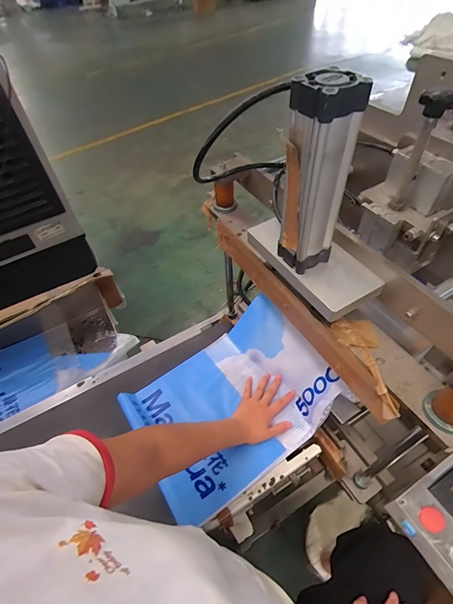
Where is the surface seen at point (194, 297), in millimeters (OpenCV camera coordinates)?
(-206, -32, 2075)

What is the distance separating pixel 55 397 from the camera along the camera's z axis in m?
0.763

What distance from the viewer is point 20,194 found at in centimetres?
142.7

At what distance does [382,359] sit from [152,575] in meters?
0.375

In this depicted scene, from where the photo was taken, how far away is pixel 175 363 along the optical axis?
2.585ft

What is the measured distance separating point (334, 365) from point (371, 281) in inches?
5.79

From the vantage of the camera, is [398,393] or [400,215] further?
[400,215]

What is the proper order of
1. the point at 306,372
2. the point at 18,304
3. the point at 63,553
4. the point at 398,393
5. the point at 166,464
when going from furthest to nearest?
the point at 18,304
the point at 306,372
the point at 166,464
the point at 398,393
the point at 63,553

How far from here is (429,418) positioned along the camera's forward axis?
0.407 metres

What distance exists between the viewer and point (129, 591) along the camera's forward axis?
0.230 m

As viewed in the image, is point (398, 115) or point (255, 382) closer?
point (398, 115)

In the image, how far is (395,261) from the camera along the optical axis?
0.593m

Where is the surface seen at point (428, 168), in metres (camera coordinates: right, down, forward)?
(0.323, -0.213, 0.519)

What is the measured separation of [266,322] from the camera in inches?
30.37

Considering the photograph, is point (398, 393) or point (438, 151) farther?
point (438, 151)

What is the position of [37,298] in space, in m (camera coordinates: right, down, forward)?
(-0.528, -0.010, 0.908)

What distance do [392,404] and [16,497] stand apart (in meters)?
0.417

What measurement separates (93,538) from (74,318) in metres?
0.923

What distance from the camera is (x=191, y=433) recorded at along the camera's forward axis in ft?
1.753

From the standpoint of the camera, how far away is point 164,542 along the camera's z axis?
0.948 ft

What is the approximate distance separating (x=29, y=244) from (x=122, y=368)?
3.745ft

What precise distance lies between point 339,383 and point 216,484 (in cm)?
30.8

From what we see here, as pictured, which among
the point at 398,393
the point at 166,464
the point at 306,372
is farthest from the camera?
the point at 306,372
